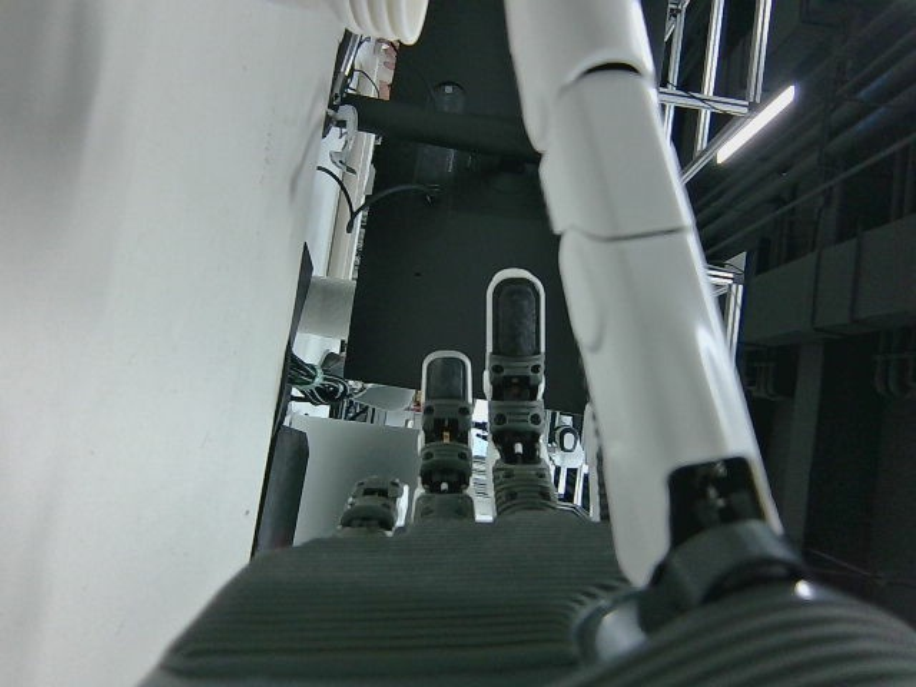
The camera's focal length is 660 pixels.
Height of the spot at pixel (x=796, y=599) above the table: 7.6 inches
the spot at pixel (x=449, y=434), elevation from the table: 6.1 inches
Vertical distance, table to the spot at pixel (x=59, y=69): 0.0 inches
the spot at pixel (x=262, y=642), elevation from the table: 5.4 inches
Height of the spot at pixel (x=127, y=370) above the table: 0.0 inches
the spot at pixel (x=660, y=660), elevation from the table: 7.1 inches
